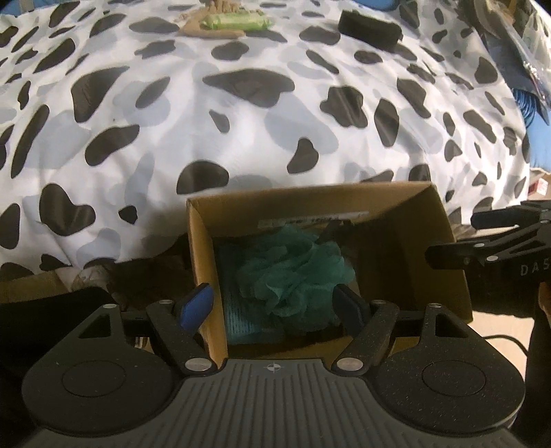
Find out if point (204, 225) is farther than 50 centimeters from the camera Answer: Nope
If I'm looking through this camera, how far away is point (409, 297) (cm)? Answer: About 29.2 centimeters
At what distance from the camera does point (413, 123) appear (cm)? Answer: About 30.2 centimeters
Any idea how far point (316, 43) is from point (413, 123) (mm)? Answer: About 199 millimeters
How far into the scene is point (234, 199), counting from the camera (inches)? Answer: About 7.8 inches
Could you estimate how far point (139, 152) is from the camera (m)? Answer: About 0.208 meters
